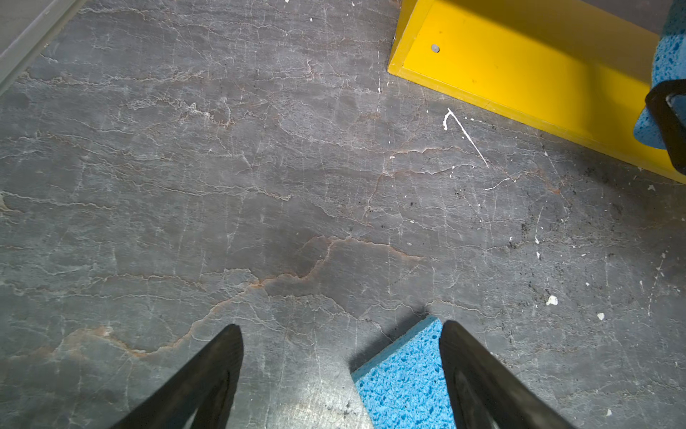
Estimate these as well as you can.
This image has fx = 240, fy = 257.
In a re-render with exponential distance fog, which would show stronger contrast, the white scrap @ column 448, row 113 or the blue sponge @ column 401, row 380?
Answer:
the blue sponge
With y growing downward, would a filter keeping objects whose y is smaller than the y of the white scrap @ column 448, row 113 keep the blue sponge @ column 401, row 380?
Answer:
no
Under the rule 'ignore the blue sponge @ column 401, row 380 unless it is the nearer of it and the white scrap @ column 448, row 113 to the lens', is the blue sponge @ column 401, row 380 ignored?
Answer:
no
